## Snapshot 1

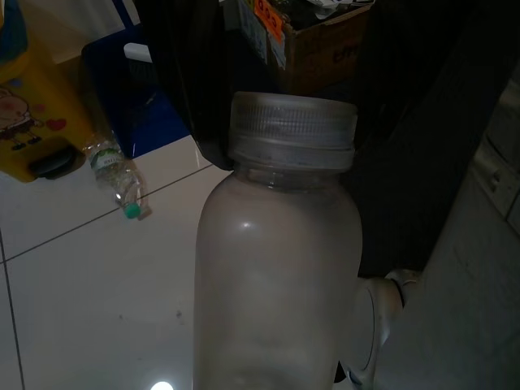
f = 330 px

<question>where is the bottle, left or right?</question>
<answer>left</answer>
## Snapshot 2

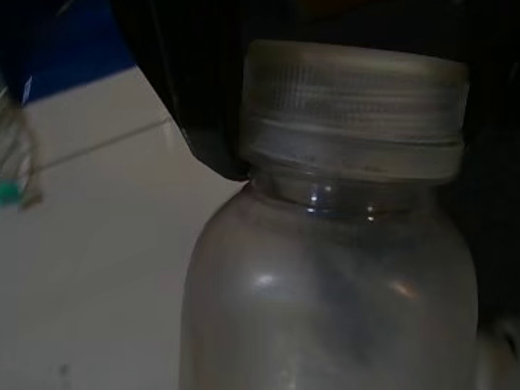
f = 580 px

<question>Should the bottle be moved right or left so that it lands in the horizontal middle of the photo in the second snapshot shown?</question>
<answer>left</answer>
